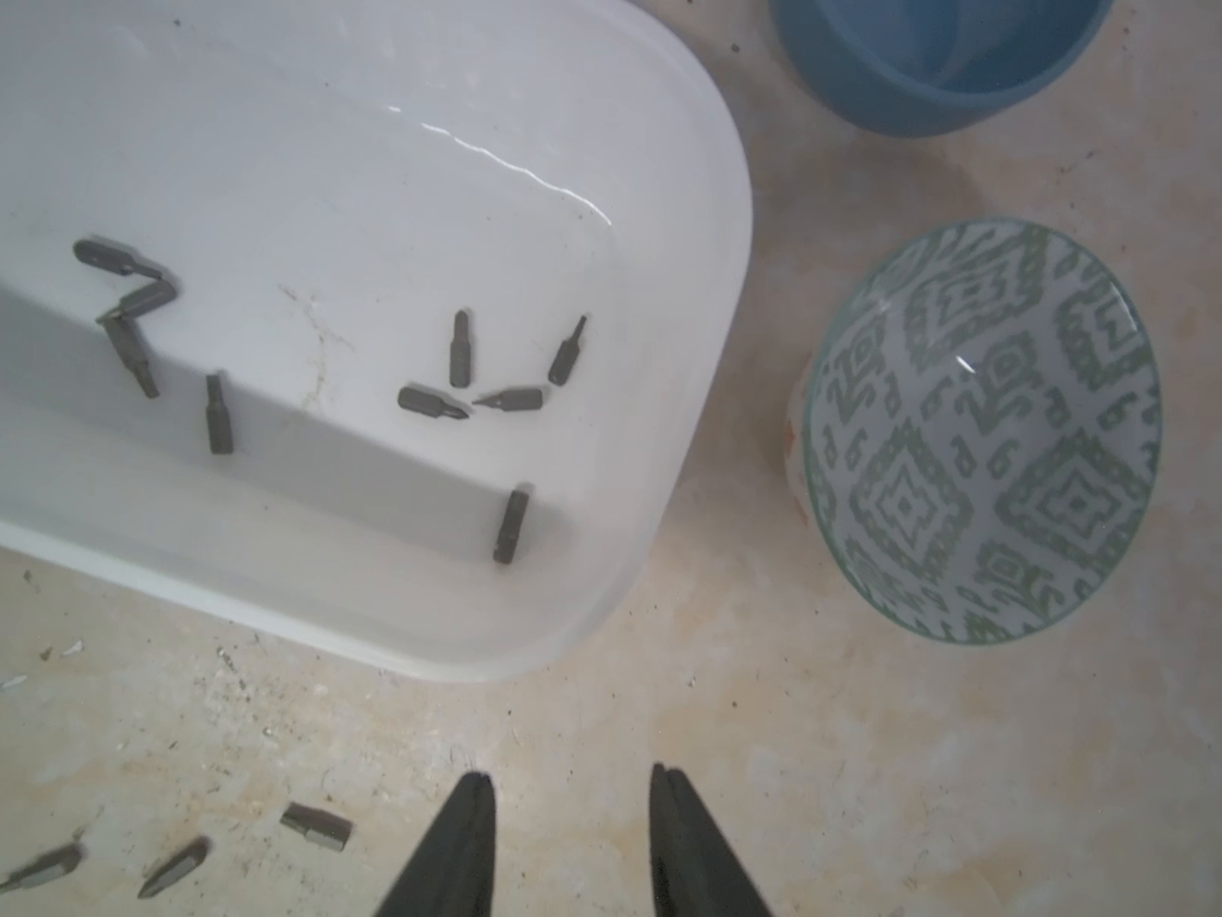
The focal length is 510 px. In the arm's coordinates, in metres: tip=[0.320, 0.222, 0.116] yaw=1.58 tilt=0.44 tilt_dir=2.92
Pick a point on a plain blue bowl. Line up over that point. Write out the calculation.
Plain blue bowl: pixel (913, 46)
Spot straight below the gripper: (561, 614)
Error right in the picture ≈ 0.135 m
Error up in the picture ≈ 0.205 m
Picture right, in the arm's axes = (cos(yaw), sin(yaw)) = (cos(1.58), sin(1.58)) = (-0.009, 1.000)
Picture up, in the arm's axes = (-sin(yaw), cos(yaw)) = (-1.000, -0.009)
Move = error right × picture right + error up × picture up = 0.135 × (-0.009, 1.000) + 0.205 × (-1.000, -0.009) = (-0.206, 0.133) m
New position = tip + move = (0.320, 0.222) + (-0.206, 0.133) = (0.114, 0.355) m
Distance to move = √((-0.206)² + 0.133²) = 0.245 m
Lined up already (within 0.02 m)? 0.245 ≥ 0.02, so no
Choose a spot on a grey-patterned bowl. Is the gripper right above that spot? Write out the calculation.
Grey-patterned bowl: pixel (978, 431)
Spot straight below the gripper: (561, 614)
Error right in the picture ≈ 0.158 m
Error up in the picture ≈ 0.066 m
Picture right, in the arm's axes = (cos(yaw), sin(yaw)) = (cos(1.58), sin(1.58)) = (-0.009, 1.000)
Picture up, in the arm's axes = (-sin(yaw), cos(yaw)) = (-1.000, -0.009)
Move = error right × picture right + error up × picture up = 0.158 × (-0.009, 1.000) + 0.066 × (-1.000, -0.009) = (-0.067, 0.157) m
New position = tip + move = (0.320, 0.222) + (-0.067, 0.157) = (0.253, 0.379) m
Distance to move = √((-0.067)² + 0.157²) = 0.171 m
Lined up (within 0.02 m)? 0.171 ≥ 0.02, so no
